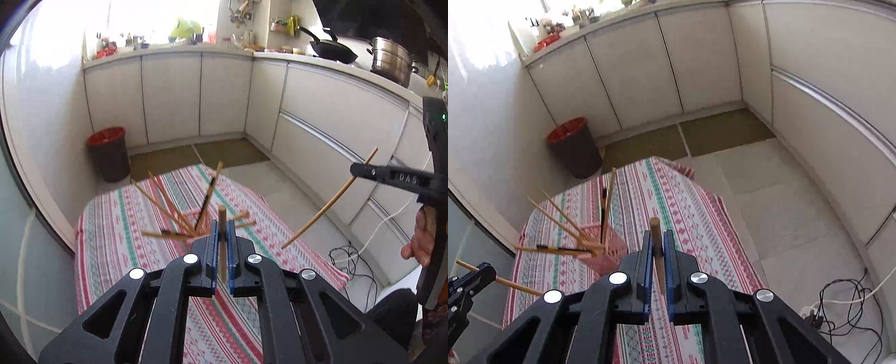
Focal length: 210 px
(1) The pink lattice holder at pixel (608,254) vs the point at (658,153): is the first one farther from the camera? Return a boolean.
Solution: False
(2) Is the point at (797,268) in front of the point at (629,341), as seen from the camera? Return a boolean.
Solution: False
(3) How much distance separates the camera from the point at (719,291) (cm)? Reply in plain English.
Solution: Its depth is about 6.9 cm.
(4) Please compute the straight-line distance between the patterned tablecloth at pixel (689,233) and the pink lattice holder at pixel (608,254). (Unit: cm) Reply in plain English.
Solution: 18.3 cm
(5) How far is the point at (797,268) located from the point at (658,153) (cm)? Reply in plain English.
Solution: Roughly 89.0 cm in a straight line.
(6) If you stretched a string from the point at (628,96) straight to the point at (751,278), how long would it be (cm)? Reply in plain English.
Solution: Close to 112.7 cm.
